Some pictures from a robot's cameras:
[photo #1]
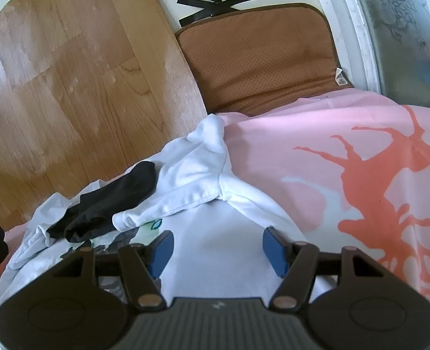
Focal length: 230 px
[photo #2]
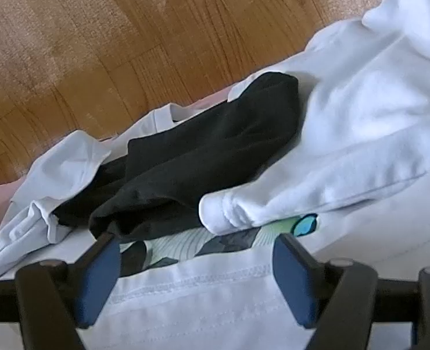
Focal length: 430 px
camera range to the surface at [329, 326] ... 6.9 cm
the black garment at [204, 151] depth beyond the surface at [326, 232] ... 8.3 cm
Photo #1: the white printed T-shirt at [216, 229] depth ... 17.0 cm
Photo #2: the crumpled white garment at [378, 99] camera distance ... 20.5 cm
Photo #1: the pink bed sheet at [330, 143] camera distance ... 22.2 cm
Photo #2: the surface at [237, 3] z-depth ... 41.9 cm
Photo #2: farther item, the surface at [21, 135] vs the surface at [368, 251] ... The surface at [21, 135]
